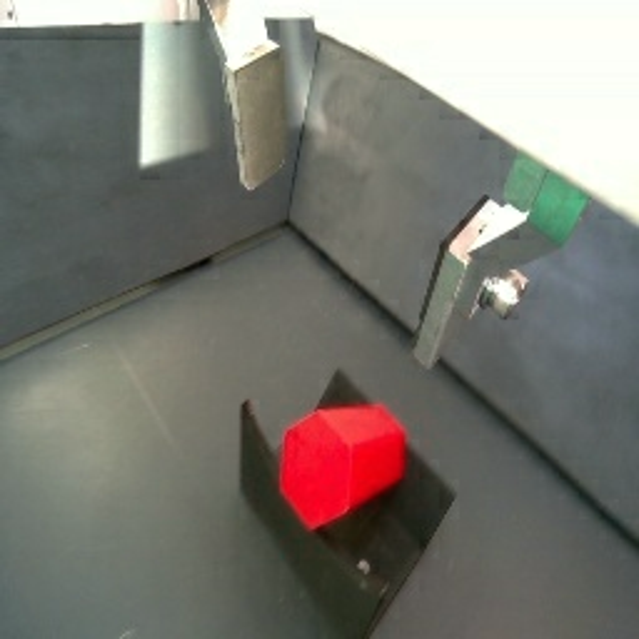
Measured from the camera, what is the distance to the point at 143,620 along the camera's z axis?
0.24 meters

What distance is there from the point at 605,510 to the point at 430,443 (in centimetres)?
14.9

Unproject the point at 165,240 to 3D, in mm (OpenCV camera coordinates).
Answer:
(-160, -67, 428)

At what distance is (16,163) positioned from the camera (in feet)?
1.16

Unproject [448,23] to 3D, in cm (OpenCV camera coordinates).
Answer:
(2.6, -4.2, 7.3)

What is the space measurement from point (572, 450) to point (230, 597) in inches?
11.94

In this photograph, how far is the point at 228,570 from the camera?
26.5cm

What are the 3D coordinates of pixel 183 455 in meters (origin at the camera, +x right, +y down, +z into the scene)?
(-0.102, 0.080, 0.311)

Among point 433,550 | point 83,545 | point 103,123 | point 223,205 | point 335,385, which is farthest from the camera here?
point 223,205

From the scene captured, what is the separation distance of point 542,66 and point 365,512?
0.884ft

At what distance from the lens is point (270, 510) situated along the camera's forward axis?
270 mm

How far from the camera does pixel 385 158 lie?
19.03 inches

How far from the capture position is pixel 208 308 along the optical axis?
416 mm

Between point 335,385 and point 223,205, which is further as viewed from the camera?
point 223,205

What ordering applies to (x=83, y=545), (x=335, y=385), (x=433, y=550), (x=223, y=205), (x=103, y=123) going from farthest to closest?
(x=223, y=205)
(x=103, y=123)
(x=335, y=385)
(x=433, y=550)
(x=83, y=545)

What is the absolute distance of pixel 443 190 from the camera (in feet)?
1.46

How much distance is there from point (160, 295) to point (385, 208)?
26.8 centimetres

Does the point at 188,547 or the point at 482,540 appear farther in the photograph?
the point at 482,540

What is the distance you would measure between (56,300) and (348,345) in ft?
0.94

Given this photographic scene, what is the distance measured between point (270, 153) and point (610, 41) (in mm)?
121

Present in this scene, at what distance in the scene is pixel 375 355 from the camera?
40.9 centimetres

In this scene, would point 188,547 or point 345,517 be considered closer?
point 188,547

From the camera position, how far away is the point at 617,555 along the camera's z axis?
31.1 centimetres
